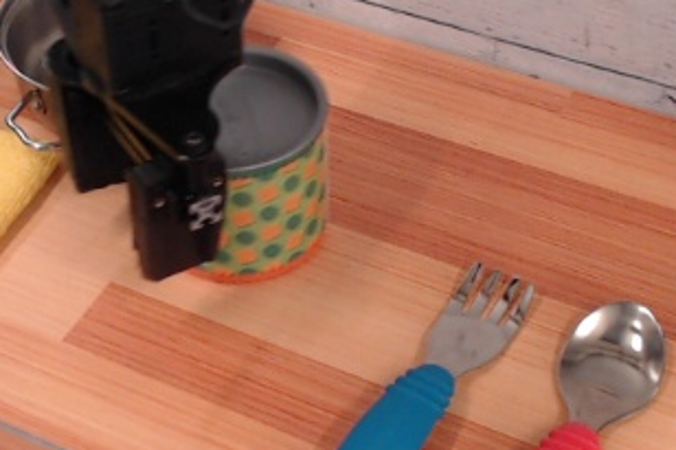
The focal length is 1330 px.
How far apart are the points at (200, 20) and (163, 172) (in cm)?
4.9
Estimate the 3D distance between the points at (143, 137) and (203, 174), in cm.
3.2
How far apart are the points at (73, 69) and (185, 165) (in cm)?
7.7
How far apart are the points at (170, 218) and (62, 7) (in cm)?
8.7
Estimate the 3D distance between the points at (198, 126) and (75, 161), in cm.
9.1
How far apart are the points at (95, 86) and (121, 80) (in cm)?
1.2
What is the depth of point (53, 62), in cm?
45.1
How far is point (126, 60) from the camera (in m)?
0.405
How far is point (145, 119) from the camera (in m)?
0.401
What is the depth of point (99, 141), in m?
0.473
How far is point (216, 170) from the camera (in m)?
0.413
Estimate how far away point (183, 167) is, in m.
0.406
